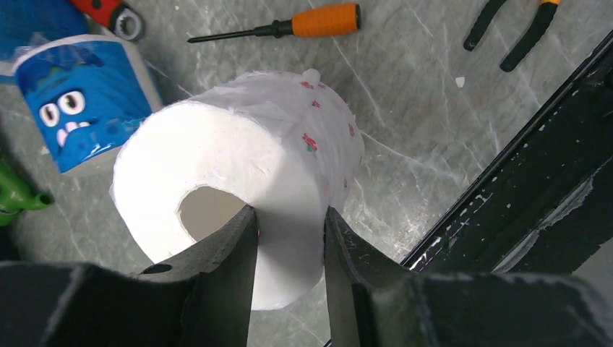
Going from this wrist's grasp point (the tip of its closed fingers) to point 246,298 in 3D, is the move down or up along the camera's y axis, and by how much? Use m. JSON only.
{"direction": "down", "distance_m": 0.027}

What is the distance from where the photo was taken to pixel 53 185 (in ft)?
1.345

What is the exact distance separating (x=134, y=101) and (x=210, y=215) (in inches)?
7.28

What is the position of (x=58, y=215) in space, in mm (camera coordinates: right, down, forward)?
(-334, 55, 417)

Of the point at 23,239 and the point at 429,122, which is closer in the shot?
the point at 429,122

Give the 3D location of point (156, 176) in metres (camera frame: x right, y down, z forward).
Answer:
(-0.069, 0.001, 0.143)

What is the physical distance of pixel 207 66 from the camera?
0.342m

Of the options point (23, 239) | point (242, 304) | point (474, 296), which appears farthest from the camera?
point (23, 239)

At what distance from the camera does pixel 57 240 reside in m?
0.424

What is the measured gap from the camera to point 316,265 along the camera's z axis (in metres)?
0.142

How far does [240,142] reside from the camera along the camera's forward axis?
0.419 ft

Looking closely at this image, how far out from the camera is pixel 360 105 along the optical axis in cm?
31.7

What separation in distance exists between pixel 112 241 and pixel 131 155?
0.332 metres

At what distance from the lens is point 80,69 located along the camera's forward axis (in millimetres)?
262

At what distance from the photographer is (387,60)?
0.305 meters

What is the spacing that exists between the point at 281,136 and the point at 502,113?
26.0 cm

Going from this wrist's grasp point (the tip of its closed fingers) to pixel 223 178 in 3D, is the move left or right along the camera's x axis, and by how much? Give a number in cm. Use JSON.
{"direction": "left", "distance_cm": 2.9}

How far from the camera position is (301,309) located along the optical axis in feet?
1.210

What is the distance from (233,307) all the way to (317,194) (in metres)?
0.056

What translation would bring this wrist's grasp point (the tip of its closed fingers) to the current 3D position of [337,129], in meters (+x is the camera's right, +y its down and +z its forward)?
(0.026, -0.046, 0.041)

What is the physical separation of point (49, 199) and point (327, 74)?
40.0 centimetres

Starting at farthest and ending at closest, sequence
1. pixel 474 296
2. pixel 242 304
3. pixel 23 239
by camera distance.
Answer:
1. pixel 23 239
2. pixel 242 304
3. pixel 474 296

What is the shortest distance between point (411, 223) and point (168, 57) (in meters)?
0.324

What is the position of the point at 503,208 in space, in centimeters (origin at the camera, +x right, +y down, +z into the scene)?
(19.5, 3.3, 30.5)

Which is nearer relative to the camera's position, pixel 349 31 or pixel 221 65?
pixel 349 31

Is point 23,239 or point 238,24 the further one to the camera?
point 23,239

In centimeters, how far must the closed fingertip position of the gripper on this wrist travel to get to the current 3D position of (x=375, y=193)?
19.6
